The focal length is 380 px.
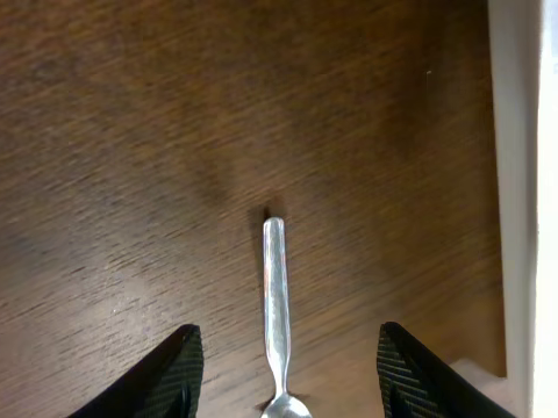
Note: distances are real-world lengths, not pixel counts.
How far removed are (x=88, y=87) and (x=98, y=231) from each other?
0.131ft

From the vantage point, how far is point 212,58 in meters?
0.09

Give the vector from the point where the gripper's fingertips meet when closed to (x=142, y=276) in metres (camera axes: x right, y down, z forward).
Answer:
(-0.045, -0.013, 0.024)

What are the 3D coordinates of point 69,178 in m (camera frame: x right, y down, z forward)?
(-0.054, -0.008, 0.098)

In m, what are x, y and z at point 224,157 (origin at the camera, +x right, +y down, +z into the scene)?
(-0.015, -0.014, 0.103)

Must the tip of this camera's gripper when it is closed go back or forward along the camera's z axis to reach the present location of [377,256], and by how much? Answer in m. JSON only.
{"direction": "forward", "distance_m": 0.039}

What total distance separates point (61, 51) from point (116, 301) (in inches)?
2.92

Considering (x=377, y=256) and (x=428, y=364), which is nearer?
(x=428, y=364)

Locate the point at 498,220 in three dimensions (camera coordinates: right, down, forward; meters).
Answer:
(0.082, 0.004, 0.137)

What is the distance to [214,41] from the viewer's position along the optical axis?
0.288ft

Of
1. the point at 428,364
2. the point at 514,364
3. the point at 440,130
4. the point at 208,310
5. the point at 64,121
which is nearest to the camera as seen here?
the point at 428,364

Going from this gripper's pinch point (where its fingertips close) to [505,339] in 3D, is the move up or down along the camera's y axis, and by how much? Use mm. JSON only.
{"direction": "down", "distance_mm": 32}

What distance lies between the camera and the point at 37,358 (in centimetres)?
12.6

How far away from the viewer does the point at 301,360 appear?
0.16m

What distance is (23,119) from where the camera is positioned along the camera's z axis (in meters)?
0.09

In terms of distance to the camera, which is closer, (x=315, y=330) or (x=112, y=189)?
(x=112, y=189)

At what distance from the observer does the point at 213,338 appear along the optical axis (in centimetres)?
13.9

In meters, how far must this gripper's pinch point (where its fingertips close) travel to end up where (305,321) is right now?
0.05

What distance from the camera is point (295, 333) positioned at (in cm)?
14.8

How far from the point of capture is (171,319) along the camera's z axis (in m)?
0.13

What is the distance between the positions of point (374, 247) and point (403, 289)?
28 millimetres

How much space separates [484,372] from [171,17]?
8.65 inches

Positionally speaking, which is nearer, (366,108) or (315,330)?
(366,108)

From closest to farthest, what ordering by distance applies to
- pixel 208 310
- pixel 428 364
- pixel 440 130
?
pixel 428 364 < pixel 440 130 < pixel 208 310

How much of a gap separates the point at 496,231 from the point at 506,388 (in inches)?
5.24

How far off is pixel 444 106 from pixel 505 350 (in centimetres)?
15.1

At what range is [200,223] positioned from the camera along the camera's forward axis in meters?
0.11
